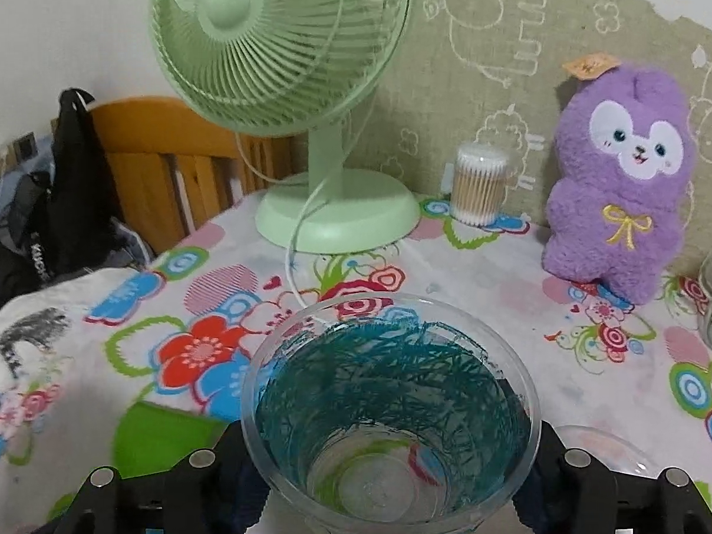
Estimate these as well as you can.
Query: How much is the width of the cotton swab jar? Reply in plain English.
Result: Approximately 5.5 cm.
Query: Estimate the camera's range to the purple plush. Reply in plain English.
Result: Around 24.2 cm.
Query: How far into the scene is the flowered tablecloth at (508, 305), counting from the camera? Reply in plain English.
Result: The camera is 27.4 cm from the flowered tablecloth.
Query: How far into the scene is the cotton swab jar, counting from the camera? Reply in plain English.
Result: The camera is 34.5 cm from the cotton swab jar.
